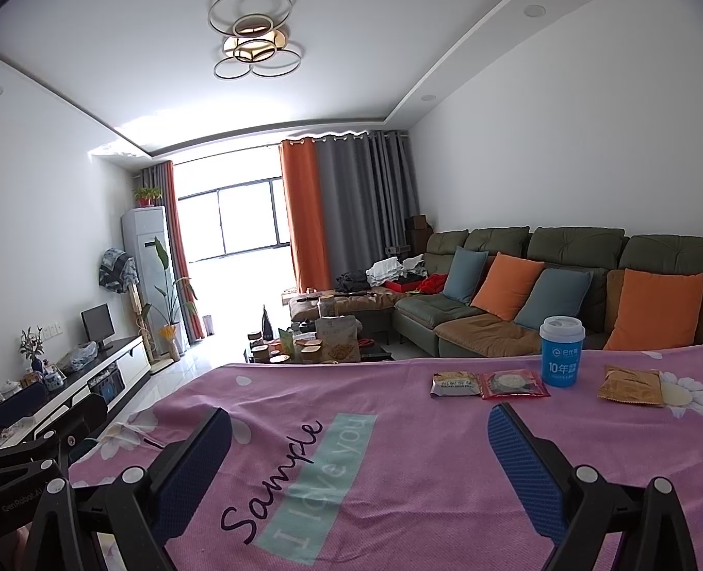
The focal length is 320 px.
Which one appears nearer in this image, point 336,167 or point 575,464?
point 575,464

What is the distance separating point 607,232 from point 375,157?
2970 mm

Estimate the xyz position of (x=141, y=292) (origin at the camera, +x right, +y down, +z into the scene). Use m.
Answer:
(-2.197, 0.010, 2.789)

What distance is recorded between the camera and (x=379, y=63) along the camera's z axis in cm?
209.3

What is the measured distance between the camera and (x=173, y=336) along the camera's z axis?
115.03 inches

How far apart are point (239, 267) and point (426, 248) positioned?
2.317 metres

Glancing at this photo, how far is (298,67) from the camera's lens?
6.648 ft

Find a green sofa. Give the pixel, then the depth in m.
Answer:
[577,247], 1.357 m

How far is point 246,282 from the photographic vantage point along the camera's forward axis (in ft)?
12.921

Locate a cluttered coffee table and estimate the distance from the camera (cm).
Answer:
(315, 347), 113.9 cm

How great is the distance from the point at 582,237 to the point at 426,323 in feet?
3.505

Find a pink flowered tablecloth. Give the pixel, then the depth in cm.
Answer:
[356,481], 21.9 cm

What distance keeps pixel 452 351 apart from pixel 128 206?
373.9cm

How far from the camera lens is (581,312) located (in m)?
1.196

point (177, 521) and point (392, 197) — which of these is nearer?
point (177, 521)

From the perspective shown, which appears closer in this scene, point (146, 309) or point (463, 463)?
point (463, 463)

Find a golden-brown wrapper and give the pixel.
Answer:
[631,385]

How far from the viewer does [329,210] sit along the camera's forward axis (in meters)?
3.697

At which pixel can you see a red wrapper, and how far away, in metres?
(513, 384), 0.322 metres

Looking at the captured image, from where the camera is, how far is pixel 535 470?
2.52 inches

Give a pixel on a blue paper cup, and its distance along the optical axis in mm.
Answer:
[561, 353], 297 mm

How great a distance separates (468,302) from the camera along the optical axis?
2.040 meters

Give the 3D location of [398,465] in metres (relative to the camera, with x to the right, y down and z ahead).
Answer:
(0.039, 0.150, 0.234)
